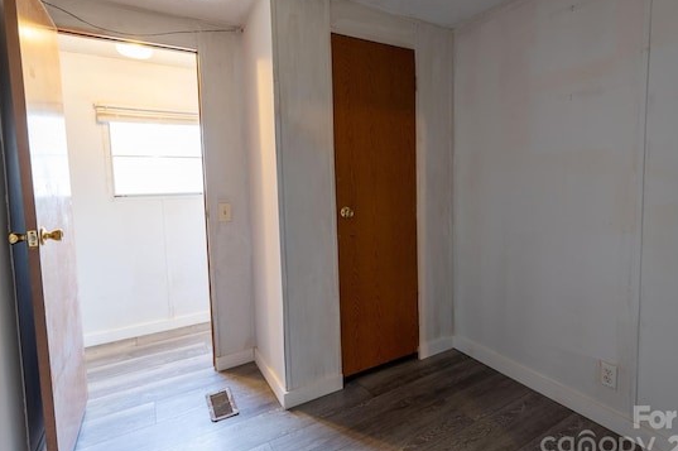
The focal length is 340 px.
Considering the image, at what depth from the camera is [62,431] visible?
155cm

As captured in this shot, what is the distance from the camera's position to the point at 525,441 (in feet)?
5.32

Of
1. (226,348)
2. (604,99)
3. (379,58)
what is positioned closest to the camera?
(604,99)

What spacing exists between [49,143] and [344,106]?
1.40 m

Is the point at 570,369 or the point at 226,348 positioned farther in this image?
the point at 226,348

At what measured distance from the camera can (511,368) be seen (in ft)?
6.94

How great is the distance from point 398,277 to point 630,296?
1.21m

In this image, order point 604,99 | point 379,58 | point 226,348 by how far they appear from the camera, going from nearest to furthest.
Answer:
point 604,99 → point 379,58 → point 226,348

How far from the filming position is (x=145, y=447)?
174 centimetres

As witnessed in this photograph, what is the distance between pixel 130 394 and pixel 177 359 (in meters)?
0.43

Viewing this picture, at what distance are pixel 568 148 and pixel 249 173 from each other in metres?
1.93

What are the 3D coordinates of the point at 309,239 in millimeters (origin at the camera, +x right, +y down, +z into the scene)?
(-157, 74, 1957)

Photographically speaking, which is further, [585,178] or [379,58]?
[379,58]

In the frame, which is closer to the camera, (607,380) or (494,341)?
(607,380)

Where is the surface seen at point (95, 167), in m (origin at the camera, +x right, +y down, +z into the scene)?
(-1.92, -0.47, 2.84)

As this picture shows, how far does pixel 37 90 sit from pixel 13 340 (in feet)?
3.37

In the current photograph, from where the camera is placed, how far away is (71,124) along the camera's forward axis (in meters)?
2.72

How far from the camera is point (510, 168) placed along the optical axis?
200cm

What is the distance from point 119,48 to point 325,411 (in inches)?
109

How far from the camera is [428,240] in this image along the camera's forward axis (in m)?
2.36

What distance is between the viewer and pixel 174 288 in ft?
10.4

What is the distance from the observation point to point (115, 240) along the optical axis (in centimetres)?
293

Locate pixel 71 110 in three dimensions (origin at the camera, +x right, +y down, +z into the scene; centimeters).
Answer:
(-203, -88, 271)
